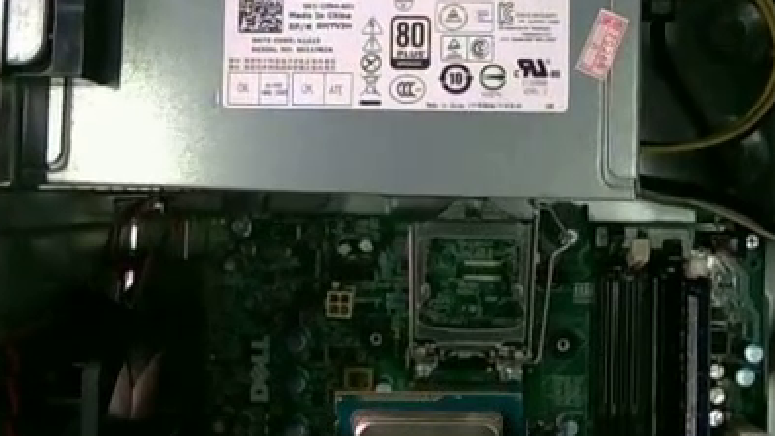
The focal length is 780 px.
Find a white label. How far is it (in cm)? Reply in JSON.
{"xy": [349, 16], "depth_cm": 17.6}
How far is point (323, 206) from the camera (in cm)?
32.2
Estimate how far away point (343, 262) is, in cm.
31.5
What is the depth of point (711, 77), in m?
0.324
